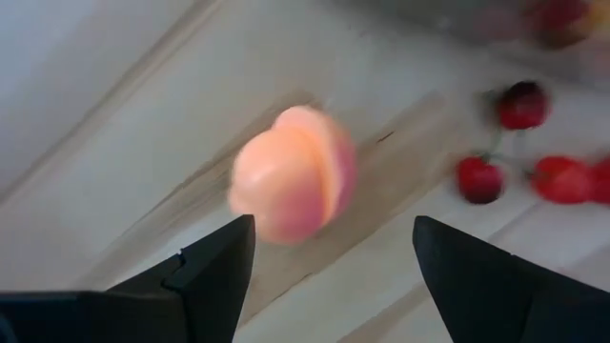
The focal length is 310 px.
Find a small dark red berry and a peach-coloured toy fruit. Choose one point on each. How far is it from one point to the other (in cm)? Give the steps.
Small dark red berry: at (521, 105), depth ≈ 14.2 cm
Peach-coloured toy fruit: at (293, 180), depth ≈ 12.3 cm
Offset across the image ≈ 11.1 cm
Depth offset = 14.2 - 12.3 = 1.9 cm
Total distance = √(offset across the image² + depth offset²) = √(11.1² + 1.9²) = 11.3 cm
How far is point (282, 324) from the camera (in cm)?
18.4
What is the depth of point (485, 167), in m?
0.15
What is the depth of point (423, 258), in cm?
9.8
